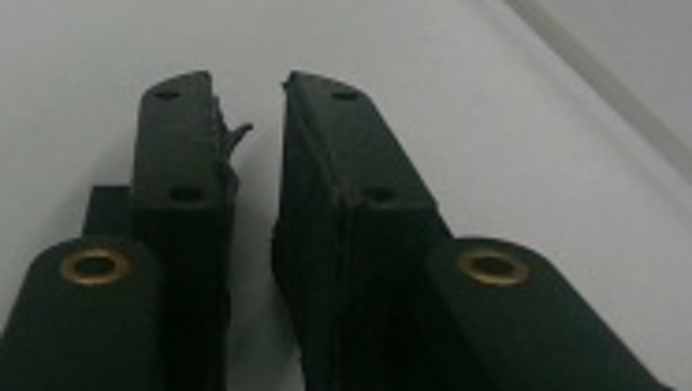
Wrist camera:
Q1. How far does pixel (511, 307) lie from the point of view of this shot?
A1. approx. 7.4 cm

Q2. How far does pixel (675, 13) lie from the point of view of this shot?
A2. approx. 14.5 cm

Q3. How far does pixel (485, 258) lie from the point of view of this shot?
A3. approx. 8.1 cm

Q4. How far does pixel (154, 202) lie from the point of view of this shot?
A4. approx. 7.9 cm

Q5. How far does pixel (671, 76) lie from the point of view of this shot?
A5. approx. 13.9 cm

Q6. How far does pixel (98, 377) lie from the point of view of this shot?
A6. approx. 6.1 cm

